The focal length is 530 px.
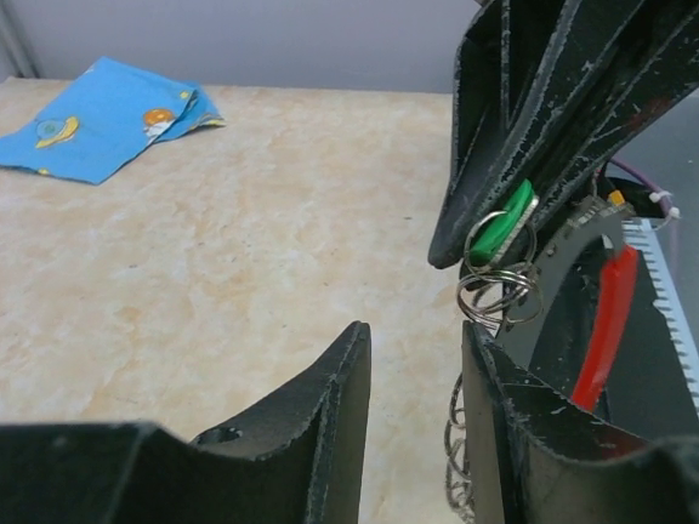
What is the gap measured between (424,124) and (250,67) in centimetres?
29.7

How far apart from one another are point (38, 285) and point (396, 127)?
1.273 ft

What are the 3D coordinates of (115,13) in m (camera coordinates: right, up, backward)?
(-0.321, 0.345, -0.776)

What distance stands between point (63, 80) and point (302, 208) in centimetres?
52.2

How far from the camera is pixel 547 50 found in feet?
0.377

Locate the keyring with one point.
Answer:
[496,289]

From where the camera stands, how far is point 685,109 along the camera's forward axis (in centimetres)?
59.3

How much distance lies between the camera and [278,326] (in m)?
0.390

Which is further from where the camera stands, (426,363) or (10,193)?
(10,193)

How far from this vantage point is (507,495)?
0.243ft

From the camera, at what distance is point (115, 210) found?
52.7 cm

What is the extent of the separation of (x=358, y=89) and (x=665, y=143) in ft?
1.352

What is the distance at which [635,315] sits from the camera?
35.3cm

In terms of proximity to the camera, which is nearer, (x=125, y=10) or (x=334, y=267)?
(x=334, y=267)

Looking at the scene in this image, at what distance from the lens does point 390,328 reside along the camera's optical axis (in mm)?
379

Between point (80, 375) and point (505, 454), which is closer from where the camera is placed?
point (505, 454)

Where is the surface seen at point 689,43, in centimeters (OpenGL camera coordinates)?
(7.6, 4.9, -10.8)

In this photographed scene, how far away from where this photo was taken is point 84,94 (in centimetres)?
67.5

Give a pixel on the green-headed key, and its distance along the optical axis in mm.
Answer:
(510, 221), 123 mm
